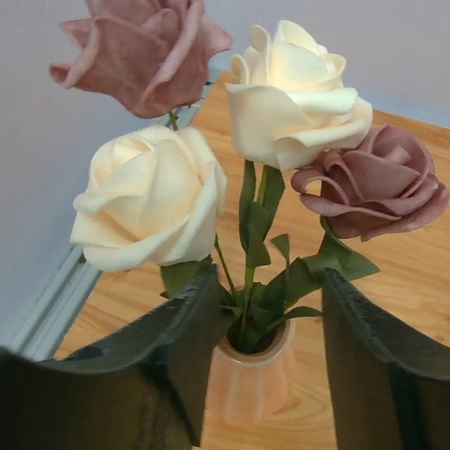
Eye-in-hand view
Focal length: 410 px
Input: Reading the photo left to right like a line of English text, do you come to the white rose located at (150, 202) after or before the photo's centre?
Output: before
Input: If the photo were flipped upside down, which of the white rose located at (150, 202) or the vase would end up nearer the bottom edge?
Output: the white rose
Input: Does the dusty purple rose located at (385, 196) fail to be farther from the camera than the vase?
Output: yes
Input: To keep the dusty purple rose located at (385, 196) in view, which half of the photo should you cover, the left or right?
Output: left
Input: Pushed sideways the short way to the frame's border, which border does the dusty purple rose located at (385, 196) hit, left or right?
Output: right
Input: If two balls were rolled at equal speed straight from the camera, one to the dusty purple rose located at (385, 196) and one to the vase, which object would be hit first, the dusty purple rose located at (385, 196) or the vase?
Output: the dusty purple rose
